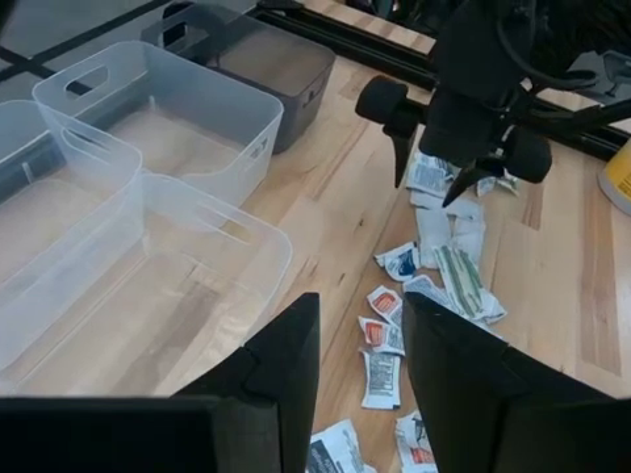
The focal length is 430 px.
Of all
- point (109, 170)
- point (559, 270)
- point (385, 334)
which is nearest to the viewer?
point (385, 334)

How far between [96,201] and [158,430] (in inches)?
16.81

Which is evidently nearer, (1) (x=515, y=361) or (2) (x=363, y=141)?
(1) (x=515, y=361)

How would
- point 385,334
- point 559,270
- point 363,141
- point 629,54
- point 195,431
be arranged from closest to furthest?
point 195,431 → point 385,334 → point 559,270 → point 363,141 → point 629,54

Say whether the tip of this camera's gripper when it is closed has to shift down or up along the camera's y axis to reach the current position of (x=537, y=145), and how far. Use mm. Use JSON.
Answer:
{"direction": "up", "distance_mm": 103}

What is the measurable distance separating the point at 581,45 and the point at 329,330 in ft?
6.646

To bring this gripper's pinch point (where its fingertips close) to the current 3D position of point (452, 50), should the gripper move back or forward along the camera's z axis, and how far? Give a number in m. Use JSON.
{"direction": "forward", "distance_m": 0.179}

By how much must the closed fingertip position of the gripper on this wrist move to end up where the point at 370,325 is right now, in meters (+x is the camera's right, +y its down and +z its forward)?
(0.035, 0.057, 0.259)

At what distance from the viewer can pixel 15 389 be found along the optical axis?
0.295 m

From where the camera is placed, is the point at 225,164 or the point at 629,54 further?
the point at 629,54

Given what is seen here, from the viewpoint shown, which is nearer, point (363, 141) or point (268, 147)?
point (268, 147)

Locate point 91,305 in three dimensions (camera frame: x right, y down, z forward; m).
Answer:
(-0.180, 0.056, 0.344)

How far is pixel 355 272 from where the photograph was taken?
40.9cm

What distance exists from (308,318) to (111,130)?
468 millimetres

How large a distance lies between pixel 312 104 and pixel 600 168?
0.425 metres

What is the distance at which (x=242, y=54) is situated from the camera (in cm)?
62.8

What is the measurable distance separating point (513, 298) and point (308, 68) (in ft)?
1.405

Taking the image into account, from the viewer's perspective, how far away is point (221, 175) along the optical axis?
0.354 metres

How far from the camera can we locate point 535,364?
6.8 cm

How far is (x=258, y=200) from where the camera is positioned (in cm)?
45.0

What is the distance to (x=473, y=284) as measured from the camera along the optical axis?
41.4 cm

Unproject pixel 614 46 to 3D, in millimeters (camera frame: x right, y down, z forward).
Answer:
(1226, -779, 1705)

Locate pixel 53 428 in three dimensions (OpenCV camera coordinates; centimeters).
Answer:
(-2.2, 1.6, 3.5)

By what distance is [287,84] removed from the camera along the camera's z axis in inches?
23.52

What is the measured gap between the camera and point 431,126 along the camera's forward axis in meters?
0.346

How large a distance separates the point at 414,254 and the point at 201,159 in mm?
253

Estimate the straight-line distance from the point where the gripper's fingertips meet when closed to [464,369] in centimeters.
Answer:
4.2
